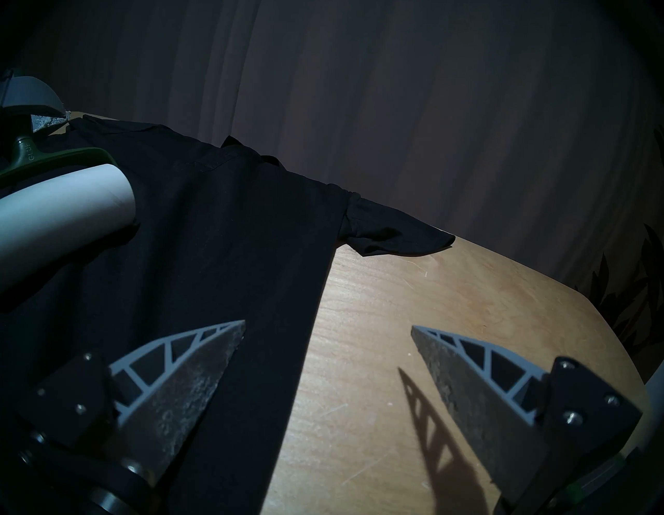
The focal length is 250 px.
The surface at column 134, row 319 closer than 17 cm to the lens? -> Yes.
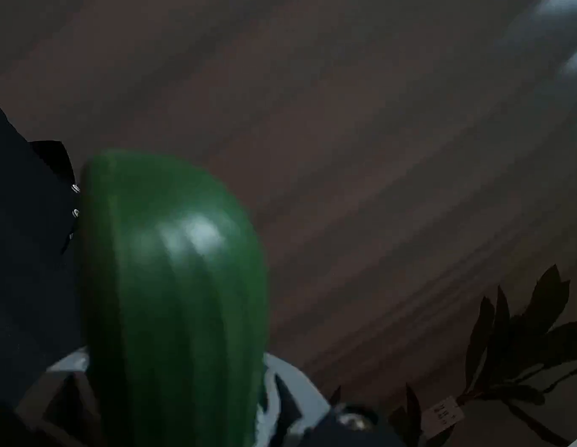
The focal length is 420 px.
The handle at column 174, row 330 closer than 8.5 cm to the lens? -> Yes.
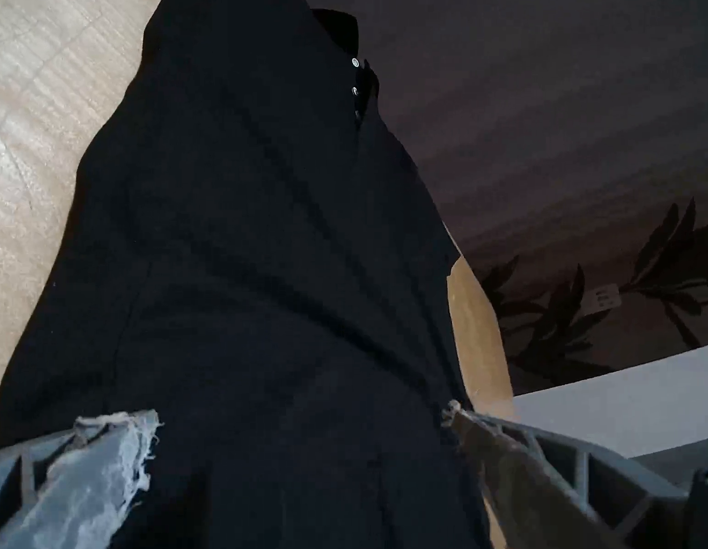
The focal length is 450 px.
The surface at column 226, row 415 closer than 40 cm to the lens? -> Yes.
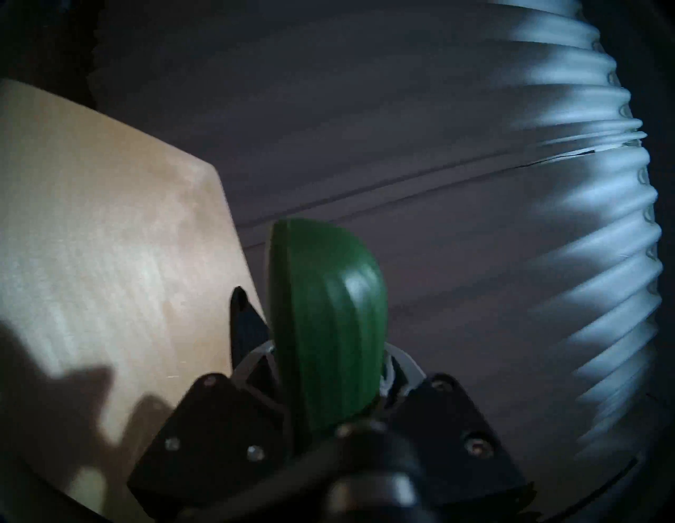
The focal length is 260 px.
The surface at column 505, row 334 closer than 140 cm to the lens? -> Yes.
